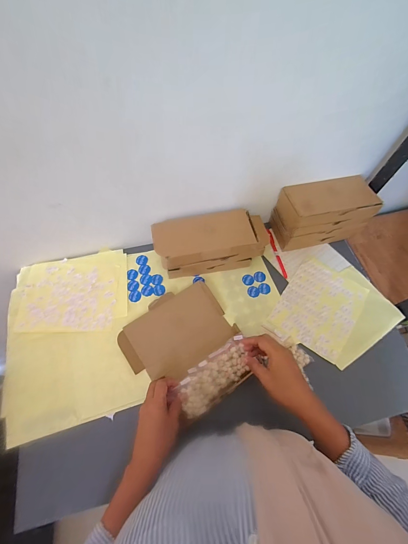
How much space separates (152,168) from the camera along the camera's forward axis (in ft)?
2.47

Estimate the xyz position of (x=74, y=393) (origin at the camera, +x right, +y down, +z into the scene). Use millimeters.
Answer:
(-244, 228, 479)

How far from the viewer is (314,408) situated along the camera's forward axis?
0.37 m

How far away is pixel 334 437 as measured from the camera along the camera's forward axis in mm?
347

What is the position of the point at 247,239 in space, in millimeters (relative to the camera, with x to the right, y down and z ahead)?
(93, -70, 546)

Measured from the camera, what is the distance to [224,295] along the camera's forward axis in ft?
1.95

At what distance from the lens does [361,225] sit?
0.61 metres

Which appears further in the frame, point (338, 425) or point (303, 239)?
point (303, 239)

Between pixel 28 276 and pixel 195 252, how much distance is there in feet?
1.26

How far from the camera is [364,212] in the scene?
1.817ft

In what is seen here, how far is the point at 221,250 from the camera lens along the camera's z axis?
0.54 m

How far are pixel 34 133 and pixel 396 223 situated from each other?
102.4 cm

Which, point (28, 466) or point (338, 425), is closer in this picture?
point (338, 425)

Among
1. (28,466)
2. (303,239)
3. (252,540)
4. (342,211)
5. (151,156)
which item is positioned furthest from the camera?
(151,156)

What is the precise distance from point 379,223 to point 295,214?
36.5 centimetres

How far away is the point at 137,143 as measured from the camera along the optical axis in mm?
738

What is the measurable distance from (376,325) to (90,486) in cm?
65.7

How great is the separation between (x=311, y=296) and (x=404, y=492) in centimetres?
35.1

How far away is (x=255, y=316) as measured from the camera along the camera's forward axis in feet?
1.88

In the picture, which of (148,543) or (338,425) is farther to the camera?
(338,425)

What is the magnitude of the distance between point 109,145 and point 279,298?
61.9 cm

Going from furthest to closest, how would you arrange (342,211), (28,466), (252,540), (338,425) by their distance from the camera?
(342,211)
(28,466)
(338,425)
(252,540)

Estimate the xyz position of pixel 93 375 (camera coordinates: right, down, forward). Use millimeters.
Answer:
(-215, 202, 496)
